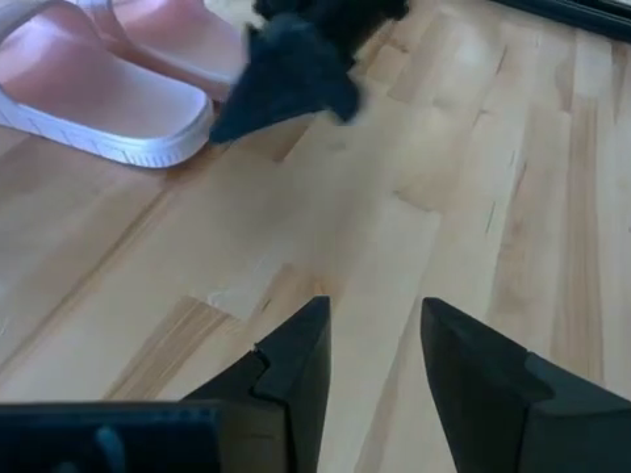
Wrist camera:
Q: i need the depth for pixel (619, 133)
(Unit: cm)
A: 42.6 cm
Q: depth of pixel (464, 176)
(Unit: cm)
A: 35.9 cm
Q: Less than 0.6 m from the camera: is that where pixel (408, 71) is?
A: Yes
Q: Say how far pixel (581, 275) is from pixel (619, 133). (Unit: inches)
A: 8.5 in
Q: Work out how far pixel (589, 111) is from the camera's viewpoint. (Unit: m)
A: 0.444 m
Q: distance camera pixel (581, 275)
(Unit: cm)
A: 30.6 cm
